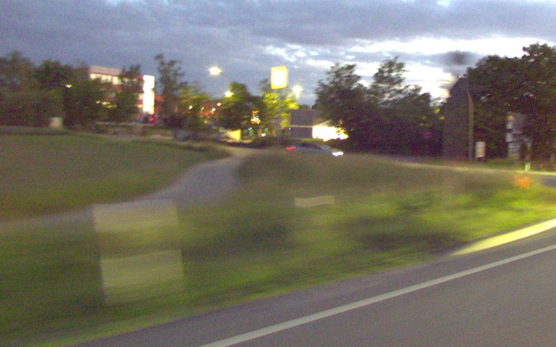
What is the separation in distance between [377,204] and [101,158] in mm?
23098

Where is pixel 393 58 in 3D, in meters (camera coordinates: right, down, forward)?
(16.02, -15.34, 65.40)

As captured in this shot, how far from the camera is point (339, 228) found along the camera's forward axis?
28.2 feet

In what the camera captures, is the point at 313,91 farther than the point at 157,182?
Yes

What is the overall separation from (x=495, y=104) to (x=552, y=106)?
685cm

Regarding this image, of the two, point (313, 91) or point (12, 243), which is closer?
point (12, 243)

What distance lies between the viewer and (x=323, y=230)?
340 inches

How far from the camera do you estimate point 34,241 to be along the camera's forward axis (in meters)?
7.41

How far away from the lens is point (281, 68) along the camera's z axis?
59.2 m

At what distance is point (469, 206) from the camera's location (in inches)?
454

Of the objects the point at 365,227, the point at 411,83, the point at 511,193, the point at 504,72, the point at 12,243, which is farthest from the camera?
the point at 411,83

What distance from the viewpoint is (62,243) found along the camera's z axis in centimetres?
705

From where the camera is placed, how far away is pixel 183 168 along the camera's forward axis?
28.3 m

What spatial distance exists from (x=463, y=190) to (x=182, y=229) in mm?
9304

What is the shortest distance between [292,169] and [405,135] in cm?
4331

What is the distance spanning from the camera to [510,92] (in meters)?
48.2

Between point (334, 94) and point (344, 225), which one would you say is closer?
point (344, 225)

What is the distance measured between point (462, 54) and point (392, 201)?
13.3ft

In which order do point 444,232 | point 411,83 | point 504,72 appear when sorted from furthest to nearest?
point 411,83 > point 504,72 > point 444,232

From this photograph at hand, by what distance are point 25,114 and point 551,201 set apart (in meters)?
79.0

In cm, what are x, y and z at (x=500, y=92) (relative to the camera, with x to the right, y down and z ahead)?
(2244, -780, 4664)

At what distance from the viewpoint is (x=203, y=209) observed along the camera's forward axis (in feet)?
34.5

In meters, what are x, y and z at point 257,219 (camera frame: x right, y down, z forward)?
(-0.40, 0.89, 9.94)
